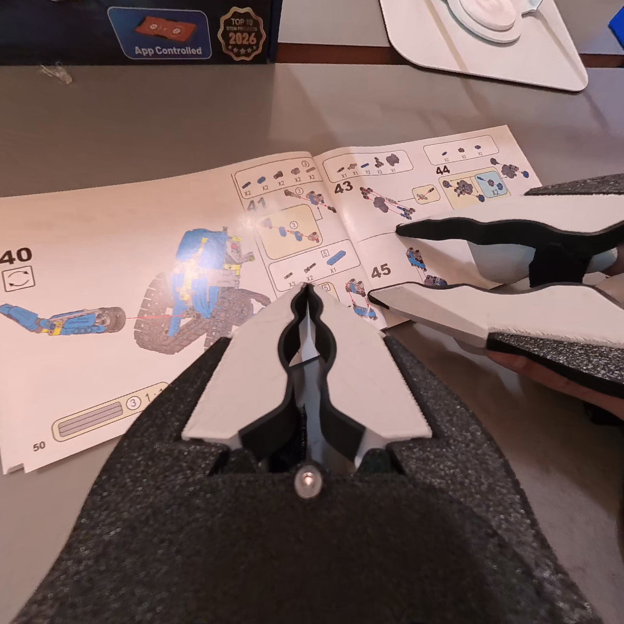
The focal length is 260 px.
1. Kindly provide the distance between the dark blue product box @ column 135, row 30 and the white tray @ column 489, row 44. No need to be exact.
31 cm
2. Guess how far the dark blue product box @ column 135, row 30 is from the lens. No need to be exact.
15 cm
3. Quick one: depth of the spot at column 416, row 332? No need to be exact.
16 cm
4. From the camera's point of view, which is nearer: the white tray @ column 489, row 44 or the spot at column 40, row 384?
the spot at column 40, row 384
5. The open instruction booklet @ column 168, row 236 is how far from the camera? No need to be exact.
15 cm
